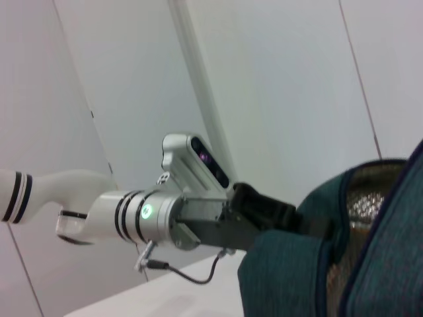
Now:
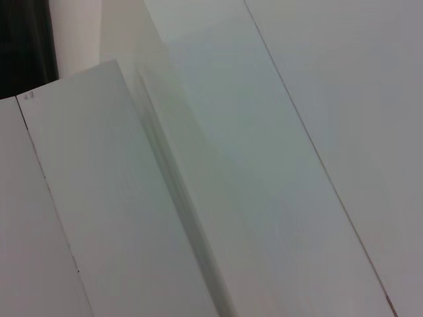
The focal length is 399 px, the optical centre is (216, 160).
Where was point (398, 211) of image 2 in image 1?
[396, 55]
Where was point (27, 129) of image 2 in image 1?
out of view
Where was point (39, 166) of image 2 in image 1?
[54, 9]
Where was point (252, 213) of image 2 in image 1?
[261, 69]
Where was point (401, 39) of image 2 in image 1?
out of view
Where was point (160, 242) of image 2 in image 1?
[168, 99]
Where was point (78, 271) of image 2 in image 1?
[91, 116]
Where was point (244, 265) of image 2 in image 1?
[245, 121]
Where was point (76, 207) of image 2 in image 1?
[90, 56]
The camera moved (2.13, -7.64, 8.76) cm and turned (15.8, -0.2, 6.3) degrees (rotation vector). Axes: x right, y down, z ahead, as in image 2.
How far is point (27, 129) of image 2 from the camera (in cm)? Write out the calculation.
Same point in image 1: out of view, so can't triangulate
Estimated depth ≈ 140.3 cm
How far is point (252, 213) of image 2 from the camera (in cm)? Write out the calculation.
Same point in image 1: (261, 69)
Lens distortion: small
Without the rotation = (261, 69) rotated by (-15.8, 0.2, -6.3) degrees = (257, 176)
Parallax in y = 176 - 213 = -37 px
Pixels from centre = 176 - 160 = 16 px
Depth = (focal length * move down - pixels from centre * move ahead) / parallax = (399 * (-7.64) - 16 * 8.76) / (-37) = (-3048.36 - 140.16) / (-37) = -3188.52 / (-37) = 86.2 cm
